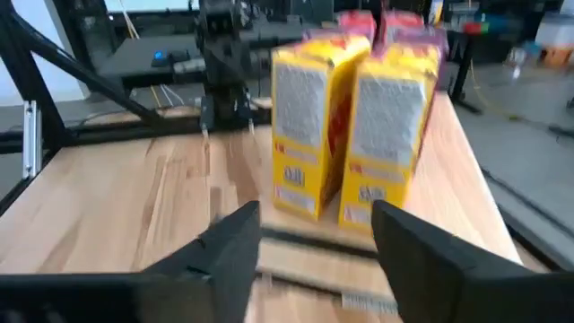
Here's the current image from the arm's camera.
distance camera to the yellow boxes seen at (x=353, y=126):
18cm
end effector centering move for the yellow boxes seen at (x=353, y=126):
3cm right, then 1cm up
